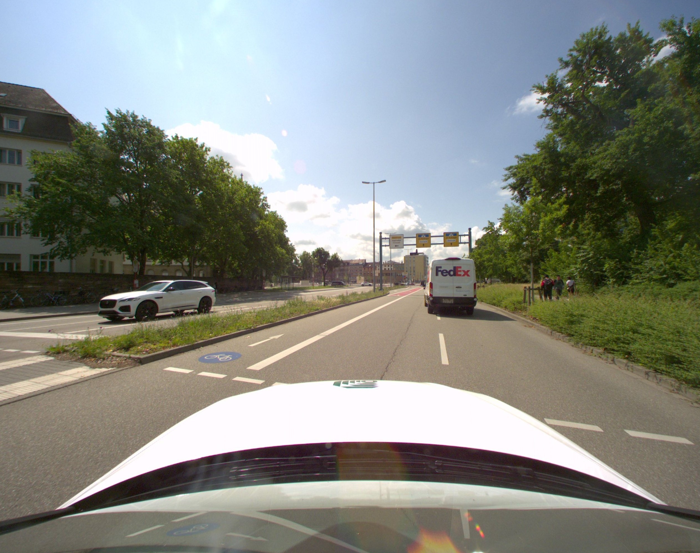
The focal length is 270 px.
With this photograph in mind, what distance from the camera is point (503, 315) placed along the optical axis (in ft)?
37.9

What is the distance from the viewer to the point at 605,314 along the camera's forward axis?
5.50 m

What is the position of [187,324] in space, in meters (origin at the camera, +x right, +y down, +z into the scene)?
(-4.49, 1.32, 7.50)

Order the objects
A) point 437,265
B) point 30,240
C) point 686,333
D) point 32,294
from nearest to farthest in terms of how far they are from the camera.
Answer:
1. point 686,333
2. point 437,265
3. point 32,294
4. point 30,240

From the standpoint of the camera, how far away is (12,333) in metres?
8.37

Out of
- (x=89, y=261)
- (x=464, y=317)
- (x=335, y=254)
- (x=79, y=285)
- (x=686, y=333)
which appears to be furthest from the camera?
(x=335, y=254)

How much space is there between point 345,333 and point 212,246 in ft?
109

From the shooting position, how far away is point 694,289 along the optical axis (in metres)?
10.8

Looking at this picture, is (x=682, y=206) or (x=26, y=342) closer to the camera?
(x=26, y=342)

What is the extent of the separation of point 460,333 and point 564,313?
2.57 metres

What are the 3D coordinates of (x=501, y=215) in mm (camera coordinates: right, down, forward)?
(6884, -2757, 12235)

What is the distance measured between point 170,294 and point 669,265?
73.2 feet

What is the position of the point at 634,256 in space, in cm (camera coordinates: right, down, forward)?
(1543, -108, 1456)

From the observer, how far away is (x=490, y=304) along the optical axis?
53.3 feet

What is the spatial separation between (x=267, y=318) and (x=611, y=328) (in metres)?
8.60

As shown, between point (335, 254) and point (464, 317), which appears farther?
point (335, 254)

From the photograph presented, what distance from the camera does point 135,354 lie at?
484 cm

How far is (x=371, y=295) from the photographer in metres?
22.6

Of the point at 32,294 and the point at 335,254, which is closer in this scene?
the point at 32,294

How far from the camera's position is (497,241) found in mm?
12476

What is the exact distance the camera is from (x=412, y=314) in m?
11.9

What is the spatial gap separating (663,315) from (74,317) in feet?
69.3

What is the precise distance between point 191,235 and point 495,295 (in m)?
25.1
